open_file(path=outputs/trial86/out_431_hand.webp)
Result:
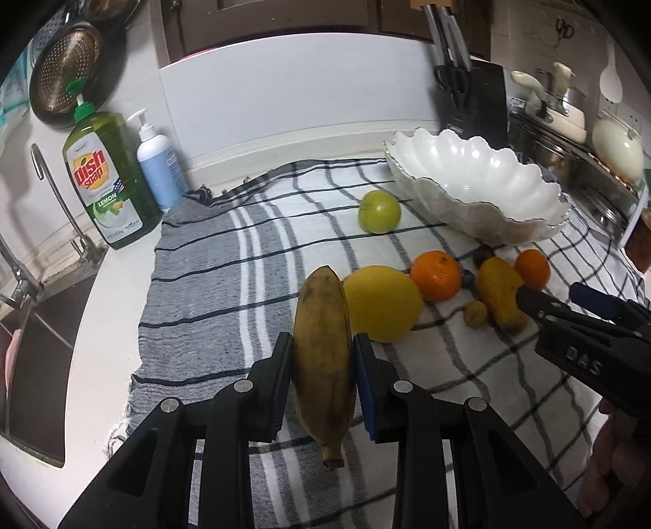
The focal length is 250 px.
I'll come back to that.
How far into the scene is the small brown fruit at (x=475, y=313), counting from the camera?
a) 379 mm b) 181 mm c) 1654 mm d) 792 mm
b
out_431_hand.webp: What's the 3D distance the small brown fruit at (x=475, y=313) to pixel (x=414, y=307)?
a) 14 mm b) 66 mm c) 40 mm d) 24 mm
b
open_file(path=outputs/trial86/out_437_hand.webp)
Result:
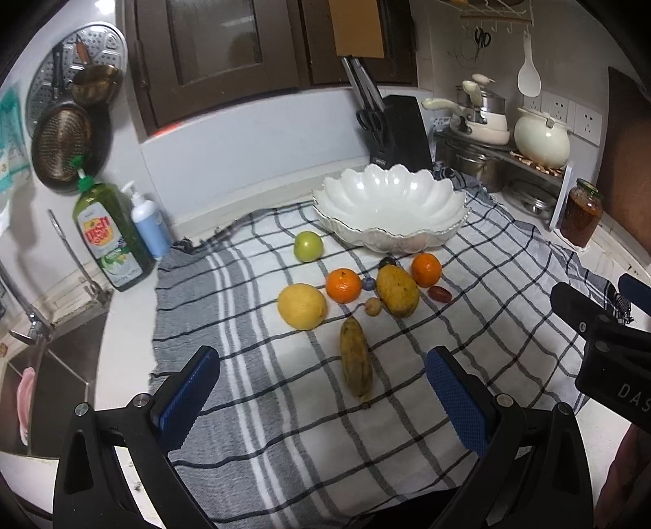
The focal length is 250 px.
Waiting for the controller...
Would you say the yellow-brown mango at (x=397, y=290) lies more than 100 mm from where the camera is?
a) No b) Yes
b
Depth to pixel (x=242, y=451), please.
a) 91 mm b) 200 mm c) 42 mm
b
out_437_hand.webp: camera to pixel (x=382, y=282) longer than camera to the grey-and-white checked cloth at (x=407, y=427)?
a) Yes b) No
a
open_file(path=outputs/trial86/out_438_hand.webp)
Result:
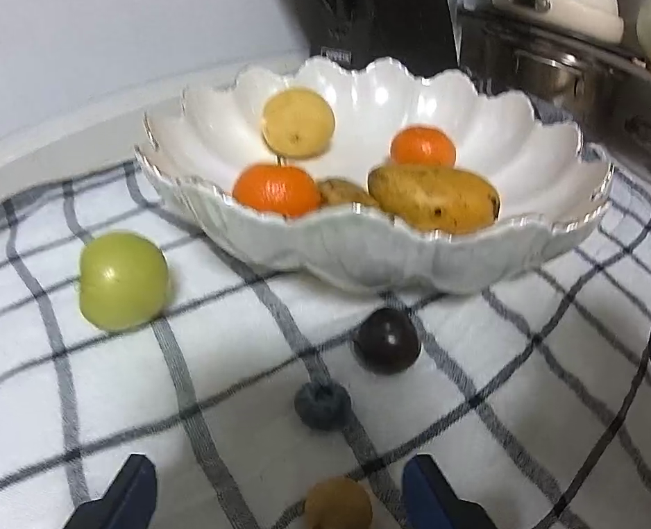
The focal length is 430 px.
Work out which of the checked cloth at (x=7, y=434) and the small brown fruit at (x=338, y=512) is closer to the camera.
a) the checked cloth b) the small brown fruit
b
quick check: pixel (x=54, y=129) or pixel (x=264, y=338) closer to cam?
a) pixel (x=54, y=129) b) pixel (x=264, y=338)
b
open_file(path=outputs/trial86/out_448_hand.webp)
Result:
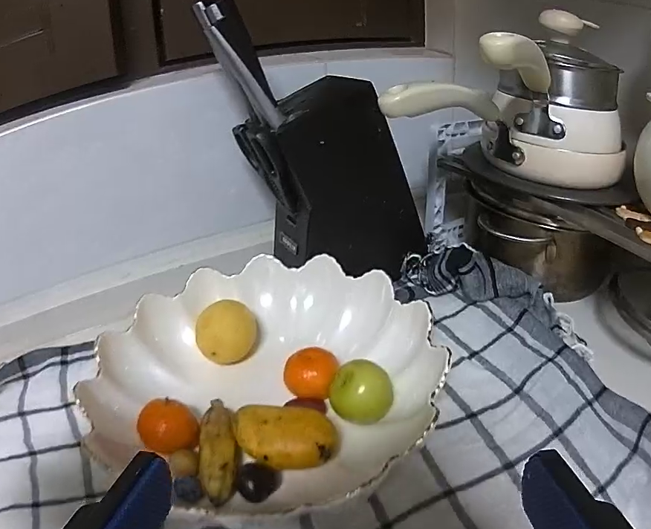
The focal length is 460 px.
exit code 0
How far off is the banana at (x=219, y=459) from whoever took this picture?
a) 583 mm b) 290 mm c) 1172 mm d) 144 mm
b
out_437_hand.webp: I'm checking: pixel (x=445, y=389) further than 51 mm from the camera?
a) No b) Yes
b
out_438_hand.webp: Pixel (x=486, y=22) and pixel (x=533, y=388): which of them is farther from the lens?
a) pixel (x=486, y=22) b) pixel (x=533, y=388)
a
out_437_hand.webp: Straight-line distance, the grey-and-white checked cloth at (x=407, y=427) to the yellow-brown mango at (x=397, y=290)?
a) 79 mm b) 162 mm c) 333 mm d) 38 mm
b
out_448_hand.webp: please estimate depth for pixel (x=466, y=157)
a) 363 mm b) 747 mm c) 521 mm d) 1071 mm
c
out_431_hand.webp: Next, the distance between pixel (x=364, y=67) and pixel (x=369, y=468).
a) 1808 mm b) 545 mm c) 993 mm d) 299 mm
b
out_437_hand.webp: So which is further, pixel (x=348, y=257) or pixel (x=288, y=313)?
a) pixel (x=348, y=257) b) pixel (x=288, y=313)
a
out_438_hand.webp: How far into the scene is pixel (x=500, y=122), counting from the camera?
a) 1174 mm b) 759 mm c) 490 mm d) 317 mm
d
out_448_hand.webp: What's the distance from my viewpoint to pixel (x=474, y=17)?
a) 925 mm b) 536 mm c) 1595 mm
b
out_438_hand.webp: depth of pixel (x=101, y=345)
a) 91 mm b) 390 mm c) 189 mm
c
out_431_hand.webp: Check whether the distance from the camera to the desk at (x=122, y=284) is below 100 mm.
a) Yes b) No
b
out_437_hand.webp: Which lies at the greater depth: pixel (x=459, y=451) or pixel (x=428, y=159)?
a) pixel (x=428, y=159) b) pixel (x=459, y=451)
a
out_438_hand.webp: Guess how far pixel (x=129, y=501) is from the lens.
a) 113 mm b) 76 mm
b
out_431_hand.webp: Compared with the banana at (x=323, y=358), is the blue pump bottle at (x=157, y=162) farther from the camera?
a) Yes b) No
a
